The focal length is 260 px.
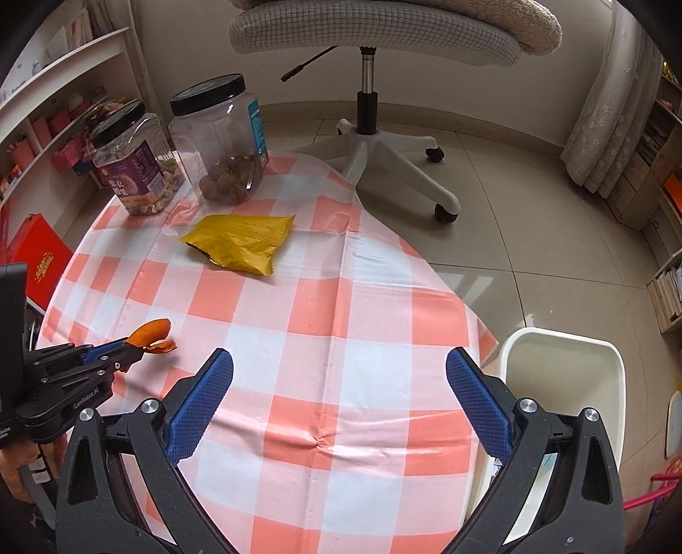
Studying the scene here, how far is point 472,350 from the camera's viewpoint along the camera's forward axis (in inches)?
8.39

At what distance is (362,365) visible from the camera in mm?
206

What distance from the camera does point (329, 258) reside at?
26.1 centimetres

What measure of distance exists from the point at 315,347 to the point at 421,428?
4.40 inches

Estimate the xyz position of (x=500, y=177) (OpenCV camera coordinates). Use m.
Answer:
(0.582, -0.368, 0.779)

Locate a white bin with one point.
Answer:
[567, 384]

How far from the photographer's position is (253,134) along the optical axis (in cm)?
28.0

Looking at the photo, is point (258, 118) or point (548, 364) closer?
point (548, 364)

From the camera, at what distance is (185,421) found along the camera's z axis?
2.49 inches

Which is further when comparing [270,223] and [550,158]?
[550,158]

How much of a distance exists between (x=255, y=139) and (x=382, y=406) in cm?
32.8

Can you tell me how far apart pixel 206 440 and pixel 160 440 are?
6.40 inches

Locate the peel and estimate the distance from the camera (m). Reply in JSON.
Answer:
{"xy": [150, 332], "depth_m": 0.190}

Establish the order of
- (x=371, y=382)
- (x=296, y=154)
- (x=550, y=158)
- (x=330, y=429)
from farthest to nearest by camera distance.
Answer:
(x=550, y=158)
(x=296, y=154)
(x=371, y=382)
(x=330, y=429)

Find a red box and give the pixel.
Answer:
(38,259)

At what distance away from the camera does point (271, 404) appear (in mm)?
190

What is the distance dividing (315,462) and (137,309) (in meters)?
0.250

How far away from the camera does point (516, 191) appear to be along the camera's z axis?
742mm

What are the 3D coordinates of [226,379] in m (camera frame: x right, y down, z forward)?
(-0.049, 0.043, 0.099)

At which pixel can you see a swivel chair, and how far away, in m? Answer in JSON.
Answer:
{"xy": [366, 113], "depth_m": 0.552}

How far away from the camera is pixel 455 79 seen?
0.770 m
